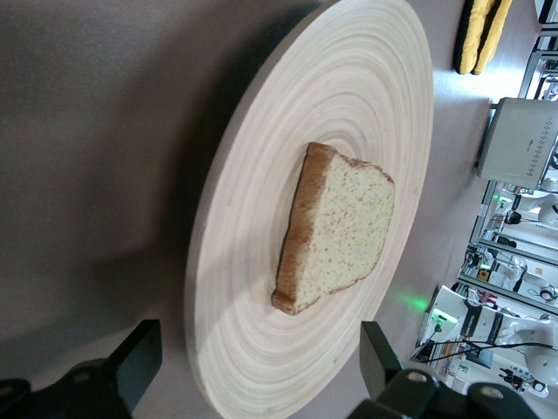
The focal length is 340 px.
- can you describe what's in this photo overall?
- a slice of bread sits on a round, pale plate with a swirling ring pattern, on a grey-brown surface. two gripper fingers show at the edge of the view. in the background there's a bright room with white robot arms and some equipment, plus something yellow and black near the plate.
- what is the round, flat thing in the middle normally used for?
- serving or holding food
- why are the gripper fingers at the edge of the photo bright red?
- they aren't red, they're black.
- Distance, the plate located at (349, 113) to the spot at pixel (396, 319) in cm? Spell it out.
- sixty-one centimetres
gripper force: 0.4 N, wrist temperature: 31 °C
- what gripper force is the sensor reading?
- the gripper force is 0.4 N.
